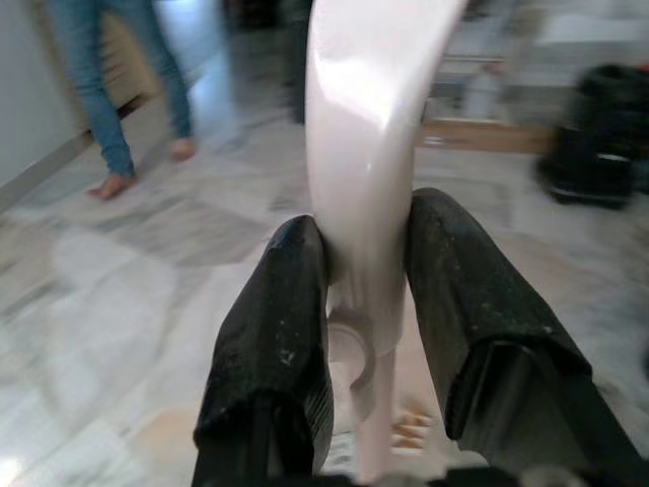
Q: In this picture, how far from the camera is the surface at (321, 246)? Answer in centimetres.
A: about 8.7 centimetres
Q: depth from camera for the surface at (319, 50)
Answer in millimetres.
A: about 74 millimetres
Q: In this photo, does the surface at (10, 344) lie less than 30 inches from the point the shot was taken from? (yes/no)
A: no
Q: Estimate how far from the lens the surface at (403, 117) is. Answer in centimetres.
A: about 7.2 centimetres
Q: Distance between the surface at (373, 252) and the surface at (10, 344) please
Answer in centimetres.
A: about 127.7 centimetres
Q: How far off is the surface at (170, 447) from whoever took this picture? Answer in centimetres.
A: about 84.0 centimetres
